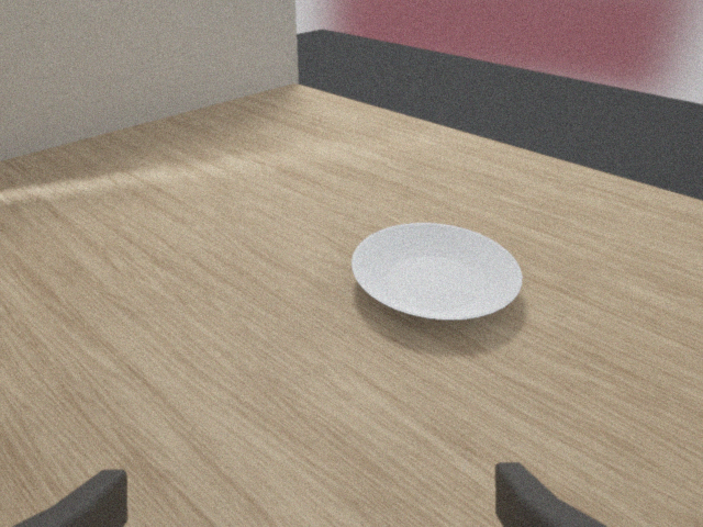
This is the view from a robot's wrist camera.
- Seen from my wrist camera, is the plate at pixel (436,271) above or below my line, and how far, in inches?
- up 1.9 in
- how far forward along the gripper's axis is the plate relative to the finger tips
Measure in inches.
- 15.8 in
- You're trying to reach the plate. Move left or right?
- right
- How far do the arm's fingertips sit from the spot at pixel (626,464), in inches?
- 12.2 in
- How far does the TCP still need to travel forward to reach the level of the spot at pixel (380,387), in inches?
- 10.9 in
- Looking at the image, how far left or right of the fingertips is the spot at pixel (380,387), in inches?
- right 1.4 in
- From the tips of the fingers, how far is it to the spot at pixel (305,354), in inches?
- 12.1 in
